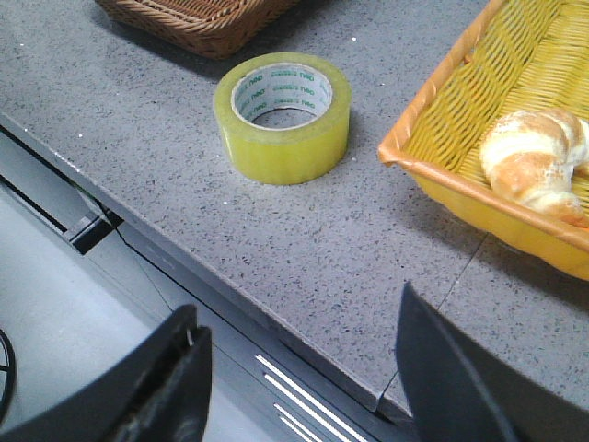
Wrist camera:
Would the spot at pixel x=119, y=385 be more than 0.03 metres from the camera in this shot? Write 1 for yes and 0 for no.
1
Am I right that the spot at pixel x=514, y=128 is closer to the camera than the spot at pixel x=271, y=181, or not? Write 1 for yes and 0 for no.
1
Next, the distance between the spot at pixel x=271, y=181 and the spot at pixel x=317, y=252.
About 0.075 metres apart.
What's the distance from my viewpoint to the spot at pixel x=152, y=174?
0.385 metres.
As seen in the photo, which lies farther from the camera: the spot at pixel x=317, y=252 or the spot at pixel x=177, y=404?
The spot at pixel x=317, y=252.
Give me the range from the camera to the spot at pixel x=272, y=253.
About 0.332 metres.
